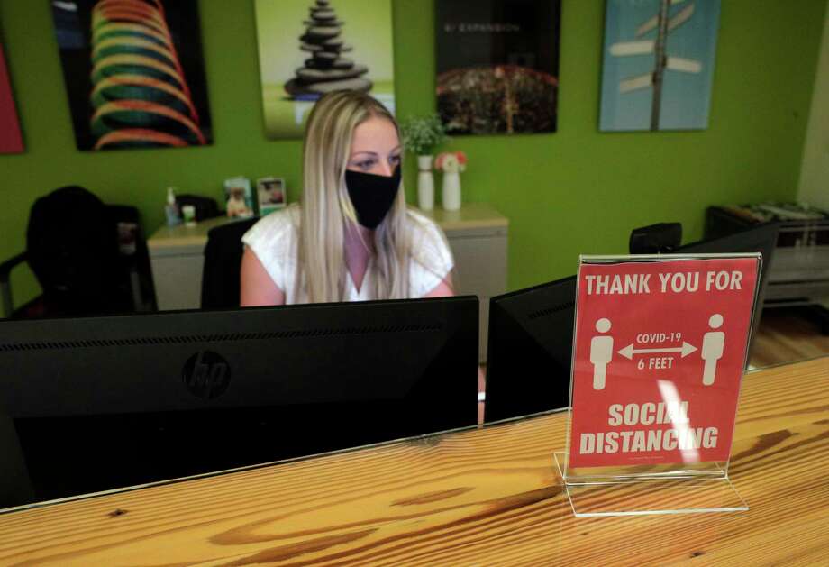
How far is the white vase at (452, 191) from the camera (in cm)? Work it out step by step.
Opposite edges: (451, 171), (451, 211)
Actual size ≈ 21.4 cm
Size in pixels = 211 - 171 = 40 px
Focal length ≈ 590 px
Distance from the camera = focal length * actual size / size in pixels = 590 * 21.4 / 40 = 315.6 cm
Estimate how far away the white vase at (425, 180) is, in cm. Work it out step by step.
Opposite edges: (424, 154), (426, 211)
Actual size ≈ 30.7 cm
Size in pixels = sqrt((426 - 424)^2 + (211 - 154)^2) = 57 px
Distance from the camera = focal length * actual size / size in pixels = 590 * 30.7 / 57 = 317.8 cm
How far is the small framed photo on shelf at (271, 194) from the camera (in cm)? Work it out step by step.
Opposite edges: (264, 177), (264, 216)
Actual size ≈ 20.3 cm
Size in pixels = 216 - 177 = 39 px
Distance from the camera = focal length * actual size / size in pixels = 590 * 20.3 / 39 = 307.1 cm
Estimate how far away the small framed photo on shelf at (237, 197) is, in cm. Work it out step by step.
Opposite edges: (239, 176), (239, 218)
Actual size ≈ 21.8 cm
Size in pixels = 218 - 176 = 42 px
Distance from the camera = focal length * actual size / size in pixels = 590 * 21.8 / 42 = 306.2 cm
